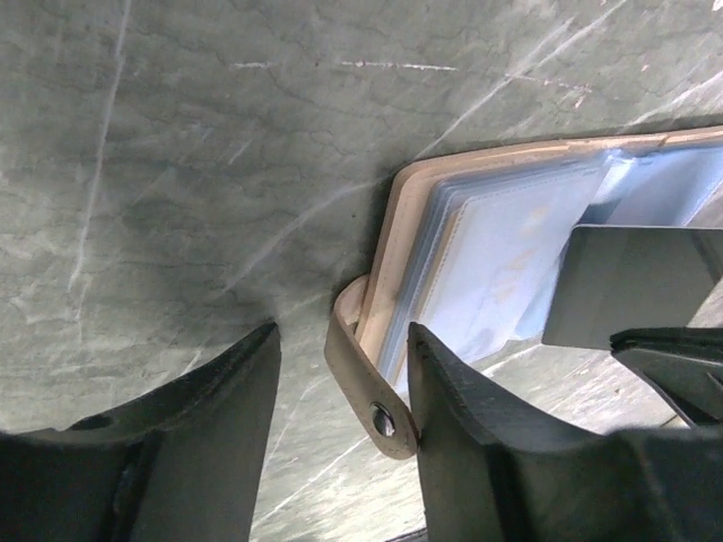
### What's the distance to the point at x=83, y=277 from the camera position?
10.7 cm

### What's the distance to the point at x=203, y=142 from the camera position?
9.7 cm

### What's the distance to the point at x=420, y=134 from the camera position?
12.0 cm

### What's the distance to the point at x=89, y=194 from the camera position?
9.4 cm

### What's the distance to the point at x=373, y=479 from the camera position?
30.0 cm

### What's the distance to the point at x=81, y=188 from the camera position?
9.3 cm

